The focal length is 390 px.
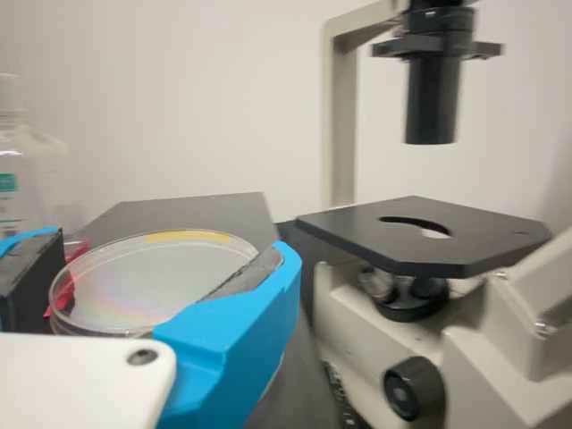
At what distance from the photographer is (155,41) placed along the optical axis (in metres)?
1.014

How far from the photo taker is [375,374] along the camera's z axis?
0.380 meters

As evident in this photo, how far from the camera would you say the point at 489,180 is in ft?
3.797

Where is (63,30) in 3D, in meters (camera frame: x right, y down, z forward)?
(-0.553, -0.454, 0.978)

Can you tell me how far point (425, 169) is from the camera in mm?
1140

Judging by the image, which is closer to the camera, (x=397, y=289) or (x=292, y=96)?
(x=397, y=289)

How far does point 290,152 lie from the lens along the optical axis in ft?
3.741

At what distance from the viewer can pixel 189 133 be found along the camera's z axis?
1.092 m

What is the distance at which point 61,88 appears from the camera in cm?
102.3

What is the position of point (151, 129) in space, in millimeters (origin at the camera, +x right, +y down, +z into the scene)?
(-372, -233, 1077)

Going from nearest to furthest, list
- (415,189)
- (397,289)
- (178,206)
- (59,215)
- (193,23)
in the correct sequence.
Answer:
(59,215) → (397,289) → (178,206) → (193,23) → (415,189)

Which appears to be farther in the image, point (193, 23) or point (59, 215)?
point (193, 23)

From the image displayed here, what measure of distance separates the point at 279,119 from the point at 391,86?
32.4cm

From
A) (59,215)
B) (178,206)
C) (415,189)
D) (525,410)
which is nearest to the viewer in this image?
(525,410)

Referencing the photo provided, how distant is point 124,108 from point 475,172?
100.4cm

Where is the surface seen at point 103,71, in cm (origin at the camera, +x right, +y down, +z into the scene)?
(-47.6, -36.8, 102.2)

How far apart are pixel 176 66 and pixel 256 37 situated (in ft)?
0.746

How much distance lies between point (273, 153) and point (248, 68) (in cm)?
23.9

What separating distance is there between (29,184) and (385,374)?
29.7cm

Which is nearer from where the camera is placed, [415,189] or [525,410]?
[525,410]

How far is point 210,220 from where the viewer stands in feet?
1.710

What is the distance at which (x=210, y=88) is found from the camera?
42.04 inches

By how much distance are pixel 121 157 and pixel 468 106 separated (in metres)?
0.980
